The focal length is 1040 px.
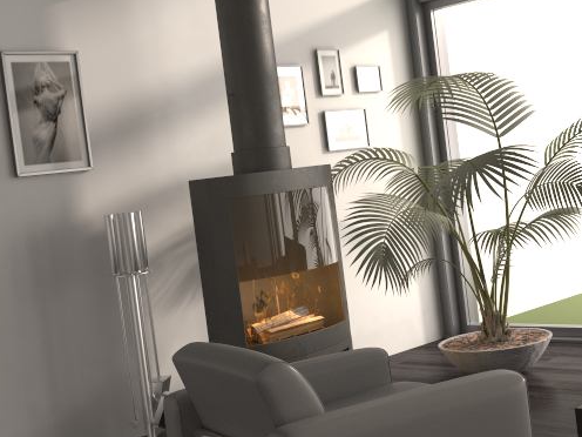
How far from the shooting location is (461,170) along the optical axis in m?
4.93

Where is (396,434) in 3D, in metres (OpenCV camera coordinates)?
(0.29, 0.60, 2.88)

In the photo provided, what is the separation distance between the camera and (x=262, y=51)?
16.7 feet

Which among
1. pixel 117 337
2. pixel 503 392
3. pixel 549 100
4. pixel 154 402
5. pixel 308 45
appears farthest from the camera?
pixel 549 100

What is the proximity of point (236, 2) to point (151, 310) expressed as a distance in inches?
63.1

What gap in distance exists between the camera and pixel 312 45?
623 cm

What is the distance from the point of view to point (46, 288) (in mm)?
5015

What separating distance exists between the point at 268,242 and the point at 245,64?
873 mm

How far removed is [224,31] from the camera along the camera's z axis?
5112mm

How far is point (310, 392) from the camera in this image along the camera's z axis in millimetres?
2943

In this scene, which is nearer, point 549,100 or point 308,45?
point 308,45

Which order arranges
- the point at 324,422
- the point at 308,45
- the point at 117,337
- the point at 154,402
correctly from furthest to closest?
the point at 308,45
the point at 117,337
the point at 154,402
the point at 324,422

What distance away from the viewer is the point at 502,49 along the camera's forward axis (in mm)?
7492

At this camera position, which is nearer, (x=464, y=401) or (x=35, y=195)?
(x=464, y=401)

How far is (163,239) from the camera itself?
5.46m

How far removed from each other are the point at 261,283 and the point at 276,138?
803mm

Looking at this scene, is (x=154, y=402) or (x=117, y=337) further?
(x=117, y=337)

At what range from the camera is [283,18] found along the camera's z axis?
608 cm

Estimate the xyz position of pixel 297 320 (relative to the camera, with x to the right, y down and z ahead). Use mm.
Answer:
(36, 513, 5299)

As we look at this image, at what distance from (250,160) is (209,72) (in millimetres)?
834

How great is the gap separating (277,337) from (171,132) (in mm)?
1235

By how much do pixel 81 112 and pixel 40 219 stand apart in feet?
1.84

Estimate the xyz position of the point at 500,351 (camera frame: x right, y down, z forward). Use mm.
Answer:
(1076, 686, 5282)
